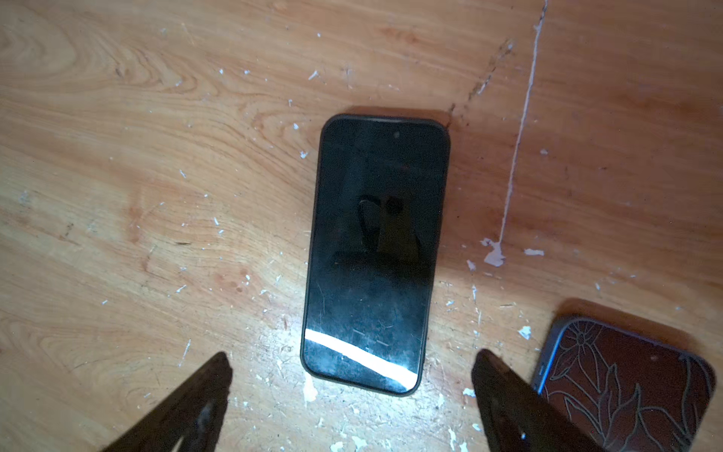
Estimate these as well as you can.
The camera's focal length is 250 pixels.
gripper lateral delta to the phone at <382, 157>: 1.5 cm to the right.
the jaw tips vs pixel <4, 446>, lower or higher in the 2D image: Higher.
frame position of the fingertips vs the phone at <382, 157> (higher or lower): Lower.
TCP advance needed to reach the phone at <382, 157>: 8.4 cm.
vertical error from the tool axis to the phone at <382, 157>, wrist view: 5.3 cm up.
